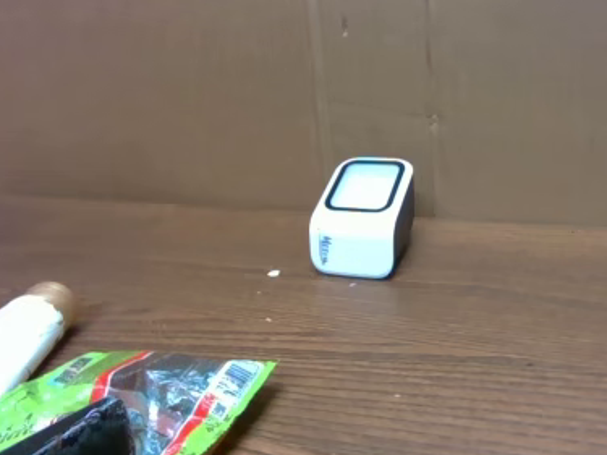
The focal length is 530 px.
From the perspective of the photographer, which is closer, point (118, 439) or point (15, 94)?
point (118, 439)

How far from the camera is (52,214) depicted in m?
0.85

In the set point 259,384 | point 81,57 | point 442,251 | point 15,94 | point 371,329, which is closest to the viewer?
point 259,384

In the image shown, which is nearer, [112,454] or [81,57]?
[112,454]

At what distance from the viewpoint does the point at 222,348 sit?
1.500ft

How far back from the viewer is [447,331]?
43.0 centimetres

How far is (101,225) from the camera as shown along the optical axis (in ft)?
2.56

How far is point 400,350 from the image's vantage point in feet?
1.37

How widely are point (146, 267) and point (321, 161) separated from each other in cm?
25.2

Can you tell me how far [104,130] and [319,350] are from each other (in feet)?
1.88

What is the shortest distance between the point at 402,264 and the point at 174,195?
424 mm

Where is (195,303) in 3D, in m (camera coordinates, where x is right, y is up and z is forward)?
(-0.104, -0.075, 0.539)

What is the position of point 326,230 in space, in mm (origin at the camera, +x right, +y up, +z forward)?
(24, -3, 531)

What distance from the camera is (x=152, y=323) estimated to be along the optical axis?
51.5 cm

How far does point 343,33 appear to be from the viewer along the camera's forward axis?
62.1 centimetres

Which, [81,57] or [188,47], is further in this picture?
[81,57]

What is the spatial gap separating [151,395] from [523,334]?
0.28 meters

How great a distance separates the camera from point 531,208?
0.60 m

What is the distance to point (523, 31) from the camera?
53.1cm

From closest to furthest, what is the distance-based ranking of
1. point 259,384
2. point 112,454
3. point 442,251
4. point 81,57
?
point 112,454 < point 259,384 < point 442,251 < point 81,57

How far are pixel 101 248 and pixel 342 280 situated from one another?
337mm

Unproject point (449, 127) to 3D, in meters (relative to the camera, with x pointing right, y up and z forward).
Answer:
(0.173, 0.119, 0.606)

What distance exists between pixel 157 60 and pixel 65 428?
0.74m
